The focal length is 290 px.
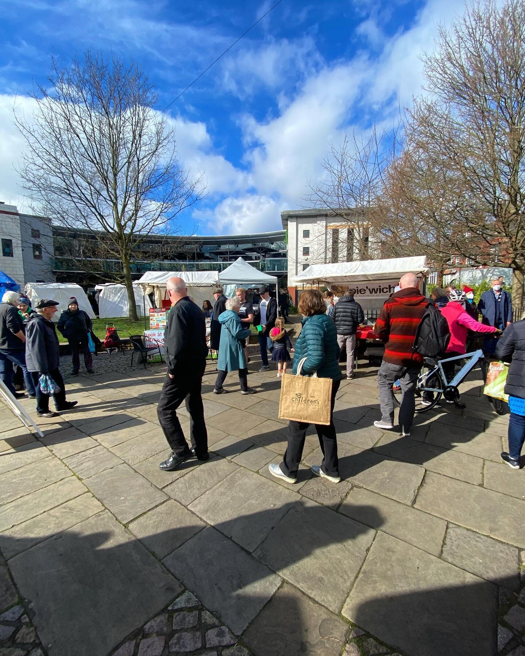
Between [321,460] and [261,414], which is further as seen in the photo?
[261,414]

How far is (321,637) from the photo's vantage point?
1416mm

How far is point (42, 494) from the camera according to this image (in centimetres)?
253

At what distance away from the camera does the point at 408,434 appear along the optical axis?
342 cm

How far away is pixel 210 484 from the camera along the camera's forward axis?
2600 mm

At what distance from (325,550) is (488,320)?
6.99 meters

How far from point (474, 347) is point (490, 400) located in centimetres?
146

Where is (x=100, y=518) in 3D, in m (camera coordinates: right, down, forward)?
(-1.26, 1.49, 2.23)

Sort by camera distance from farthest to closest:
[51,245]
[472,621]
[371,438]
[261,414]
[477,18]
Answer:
[51,245]
[477,18]
[261,414]
[371,438]
[472,621]

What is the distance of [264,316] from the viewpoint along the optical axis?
7.24 metres

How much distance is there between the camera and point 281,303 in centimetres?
1516

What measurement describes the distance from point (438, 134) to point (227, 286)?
16.5m

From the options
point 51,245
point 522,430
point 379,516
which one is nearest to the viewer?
point 379,516

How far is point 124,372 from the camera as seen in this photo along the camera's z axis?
6781 millimetres

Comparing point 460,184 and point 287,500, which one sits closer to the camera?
point 287,500

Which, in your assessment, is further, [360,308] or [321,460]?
[360,308]

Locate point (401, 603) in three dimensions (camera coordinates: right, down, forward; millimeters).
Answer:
(753, 1490, 1546)

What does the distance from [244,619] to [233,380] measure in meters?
4.54

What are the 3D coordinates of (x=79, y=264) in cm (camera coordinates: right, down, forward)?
(-1033, -357, 1617)

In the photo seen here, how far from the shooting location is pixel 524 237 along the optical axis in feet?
25.8

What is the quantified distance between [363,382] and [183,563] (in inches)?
180

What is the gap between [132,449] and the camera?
10.8 feet

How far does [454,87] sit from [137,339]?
10913 mm
